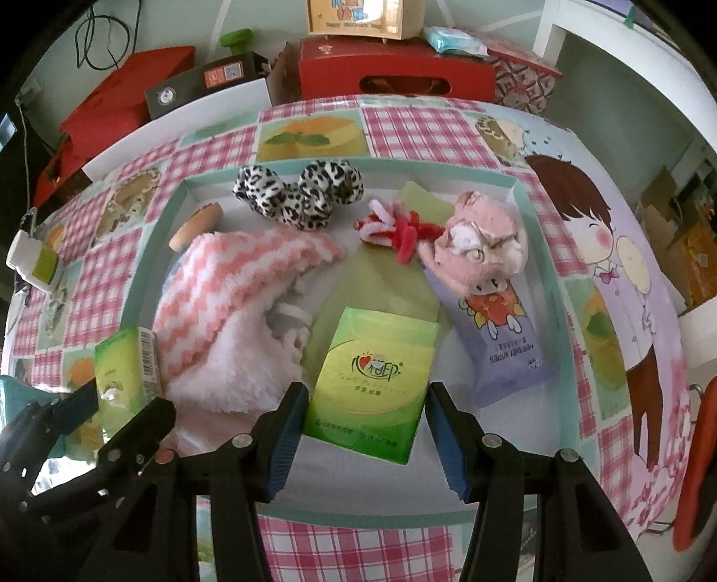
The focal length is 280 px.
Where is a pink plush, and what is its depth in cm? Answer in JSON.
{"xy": [481, 245], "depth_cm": 14.3}
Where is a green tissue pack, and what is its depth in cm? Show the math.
Position in the image: (367, 401)
Endpoints: (322, 367), (424, 395)
Size in the image = √((424 − 322)² + (395 − 367)²) = 106 px
Real size ≈ 4.3 cm
Distance = focal length × real size / size in the image = 280 × 4.3 / 106 = 11.4 cm
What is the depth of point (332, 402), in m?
0.106
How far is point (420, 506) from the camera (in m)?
0.125
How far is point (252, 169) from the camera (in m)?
0.140
